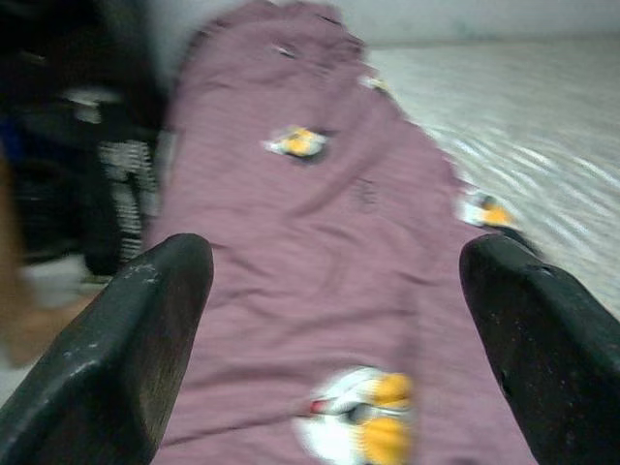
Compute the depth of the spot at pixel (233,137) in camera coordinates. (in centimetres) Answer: 67.2 centimetres
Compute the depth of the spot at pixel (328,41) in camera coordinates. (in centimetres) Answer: 103.1 centimetres
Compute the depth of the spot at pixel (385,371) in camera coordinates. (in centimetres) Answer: 30.4 centimetres
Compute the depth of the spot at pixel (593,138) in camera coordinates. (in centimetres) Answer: 70.5 centimetres
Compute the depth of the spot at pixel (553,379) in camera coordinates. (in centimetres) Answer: 6.5 centimetres
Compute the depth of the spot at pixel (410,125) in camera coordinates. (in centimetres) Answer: 69.0 centimetres
